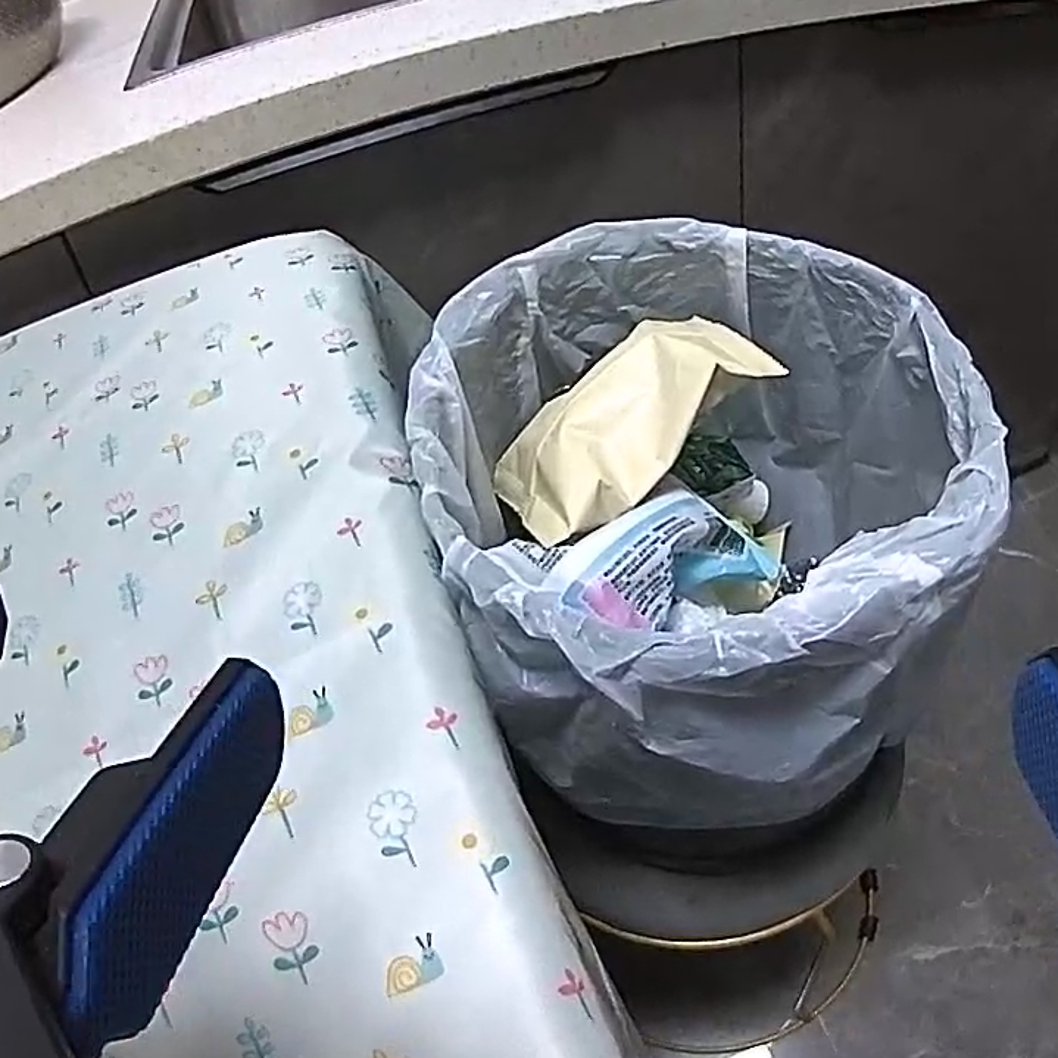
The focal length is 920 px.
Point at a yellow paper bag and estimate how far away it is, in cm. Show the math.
Location: (627, 414)
Edge pixels: (519, 517), (731, 331)
Span in pixels = √((731 - 519)² + (517 - 331)²) = 282 px
Actual span ≈ 13.2 cm
Distance from the camera = focal length · actual span / span in pixels = 920 · 13.2 / 282 = 43.1 cm
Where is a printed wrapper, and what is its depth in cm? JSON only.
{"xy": [627, 577], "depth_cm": 37.2}
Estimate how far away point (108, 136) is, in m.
0.506
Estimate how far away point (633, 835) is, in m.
0.509
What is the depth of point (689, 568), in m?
0.400
